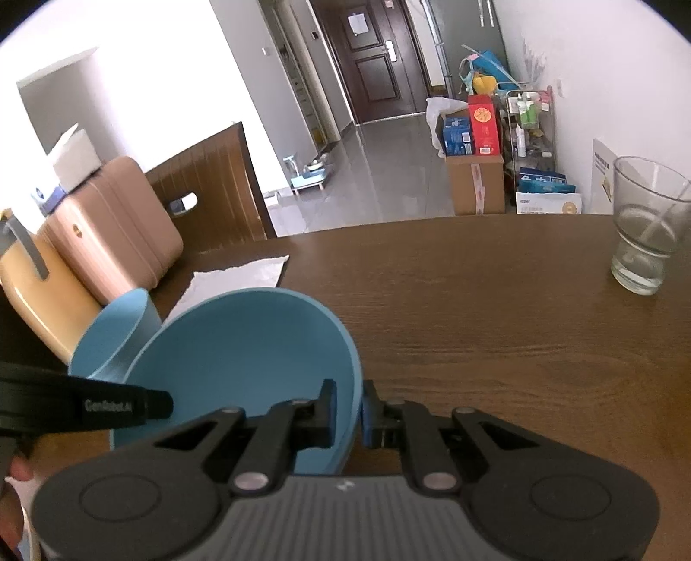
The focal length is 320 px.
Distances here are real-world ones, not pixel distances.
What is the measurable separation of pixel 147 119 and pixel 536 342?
359.9 cm

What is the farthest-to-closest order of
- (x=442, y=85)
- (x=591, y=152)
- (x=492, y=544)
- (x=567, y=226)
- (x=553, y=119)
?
(x=442, y=85) → (x=553, y=119) → (x=591, y=152) → (x=567, y=226) → (x=492, y=544)

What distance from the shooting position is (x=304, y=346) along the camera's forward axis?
185 mm

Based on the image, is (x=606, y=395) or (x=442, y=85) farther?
(x=442, y=85)

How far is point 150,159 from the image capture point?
2.680 m

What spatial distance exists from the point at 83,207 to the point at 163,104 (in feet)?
9.599

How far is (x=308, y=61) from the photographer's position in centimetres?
305.7

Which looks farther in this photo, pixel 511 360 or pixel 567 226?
pixel 567 226

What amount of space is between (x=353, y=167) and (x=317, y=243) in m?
2.830

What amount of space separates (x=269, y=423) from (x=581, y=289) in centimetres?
29.0

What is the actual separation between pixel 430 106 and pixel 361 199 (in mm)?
907

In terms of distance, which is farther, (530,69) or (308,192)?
(308,192)

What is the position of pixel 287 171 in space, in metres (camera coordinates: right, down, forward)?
(-0.535, -1.266, 2.686)

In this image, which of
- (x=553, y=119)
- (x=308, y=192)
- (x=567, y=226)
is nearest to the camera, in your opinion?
(x=567, y=226)

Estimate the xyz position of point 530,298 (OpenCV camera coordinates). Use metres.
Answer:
(0.165, -0.011, 0.253)

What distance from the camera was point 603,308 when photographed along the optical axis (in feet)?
0.709

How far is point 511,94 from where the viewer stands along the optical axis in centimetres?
126.9

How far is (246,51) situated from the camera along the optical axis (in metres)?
1.989

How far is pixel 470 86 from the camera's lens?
5.844 feet

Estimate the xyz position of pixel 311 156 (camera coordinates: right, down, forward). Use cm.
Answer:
(-38.1, -165.8, 313.6)

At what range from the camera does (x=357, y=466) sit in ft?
0.665

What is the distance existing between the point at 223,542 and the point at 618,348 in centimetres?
28.0

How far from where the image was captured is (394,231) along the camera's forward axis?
0.391m
